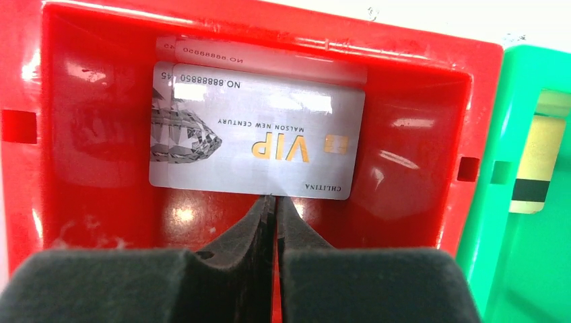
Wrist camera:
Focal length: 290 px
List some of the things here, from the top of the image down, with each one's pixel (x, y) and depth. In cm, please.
1. red plastic bin: [75, 82]; 7.8 cm
2. silver VIP card: [231, 131]; 13.3 cm

